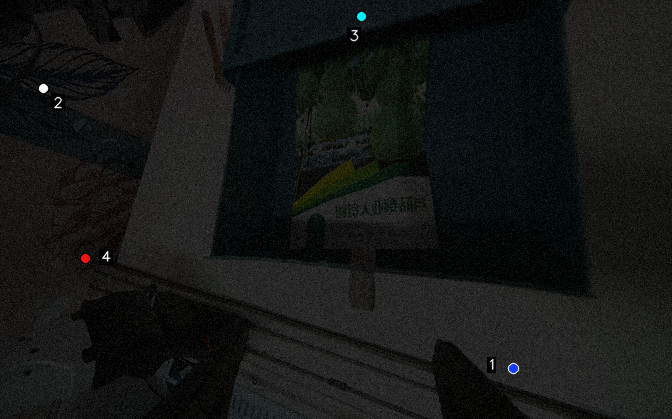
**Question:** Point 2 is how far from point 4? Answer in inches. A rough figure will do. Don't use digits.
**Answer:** Twelve inches.

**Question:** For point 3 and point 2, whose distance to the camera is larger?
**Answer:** Point 2.

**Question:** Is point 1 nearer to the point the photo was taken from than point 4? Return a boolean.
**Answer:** True

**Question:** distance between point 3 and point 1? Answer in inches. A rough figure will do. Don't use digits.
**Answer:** Thirteen inches.

